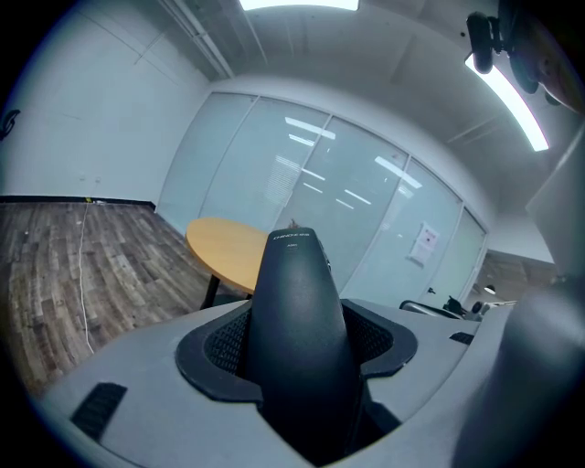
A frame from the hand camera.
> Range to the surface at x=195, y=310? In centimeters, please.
Its depth is about 90.6 centimeters.
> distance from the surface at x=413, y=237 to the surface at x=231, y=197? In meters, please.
~2.251 meters
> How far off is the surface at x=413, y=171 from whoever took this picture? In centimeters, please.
126.4 centimeters or so.
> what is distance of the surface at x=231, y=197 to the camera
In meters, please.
Around 1.592 meters.
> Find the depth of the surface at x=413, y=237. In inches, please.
52.7 inches or so.
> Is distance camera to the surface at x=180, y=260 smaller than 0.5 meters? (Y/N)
N
